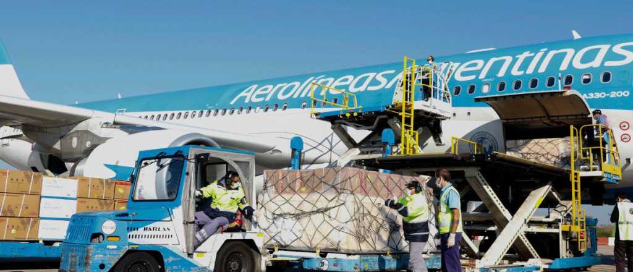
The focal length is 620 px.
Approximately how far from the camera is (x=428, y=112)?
1073 cm

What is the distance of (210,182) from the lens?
7441 mm

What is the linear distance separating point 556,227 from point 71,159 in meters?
9.89

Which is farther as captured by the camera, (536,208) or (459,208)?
(536,208)

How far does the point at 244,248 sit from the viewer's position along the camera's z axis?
23.1 ft

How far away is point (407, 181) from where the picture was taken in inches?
319

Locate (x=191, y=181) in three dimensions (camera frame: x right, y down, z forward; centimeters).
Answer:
(-134, 49, 666)

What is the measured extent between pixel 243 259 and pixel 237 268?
0.13 m

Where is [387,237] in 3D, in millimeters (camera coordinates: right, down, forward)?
(856, 1219, 7406)

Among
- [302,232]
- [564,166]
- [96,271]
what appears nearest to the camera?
[96,271]

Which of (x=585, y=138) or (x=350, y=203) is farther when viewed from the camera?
(x=585, y=138)

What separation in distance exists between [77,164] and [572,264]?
9.10m

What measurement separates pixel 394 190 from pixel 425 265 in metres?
1.11

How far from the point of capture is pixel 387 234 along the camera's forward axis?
740 cm

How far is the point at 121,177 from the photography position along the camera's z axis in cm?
1049

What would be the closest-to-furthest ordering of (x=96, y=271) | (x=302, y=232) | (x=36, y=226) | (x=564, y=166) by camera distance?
1. (x=96, y=271)
2. (x=302, y=232)
3. (x=36, y=226)
4. (x=564, y=166)

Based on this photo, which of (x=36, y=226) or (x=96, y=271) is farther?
(x=36, y=226)

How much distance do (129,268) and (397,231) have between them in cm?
317

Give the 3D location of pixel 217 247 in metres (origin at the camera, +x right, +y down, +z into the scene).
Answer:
(-1.06, 1.20, 6.63)

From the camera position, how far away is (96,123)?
515 inches

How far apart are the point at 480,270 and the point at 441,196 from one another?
1469mm

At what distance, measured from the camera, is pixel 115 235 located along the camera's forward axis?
20.8ft

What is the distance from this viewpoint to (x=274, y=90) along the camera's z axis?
51.9ft
